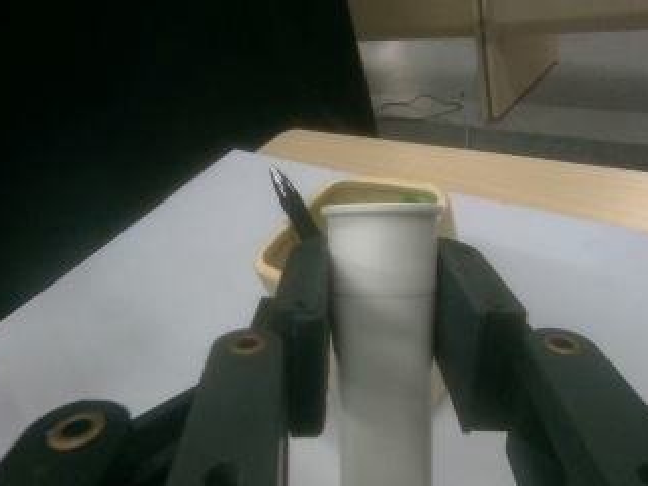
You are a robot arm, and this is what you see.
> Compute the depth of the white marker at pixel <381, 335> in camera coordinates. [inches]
Approximately 3.2 in
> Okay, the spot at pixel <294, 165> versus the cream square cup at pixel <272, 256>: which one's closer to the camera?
The cream square cup at pixel <272, 256>
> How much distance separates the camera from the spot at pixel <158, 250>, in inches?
Approximately 19.0 in
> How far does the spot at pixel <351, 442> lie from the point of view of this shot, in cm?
Approximately 8.4 cm
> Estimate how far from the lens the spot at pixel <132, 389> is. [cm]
Approximately 34.0 cm
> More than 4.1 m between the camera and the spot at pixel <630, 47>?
No
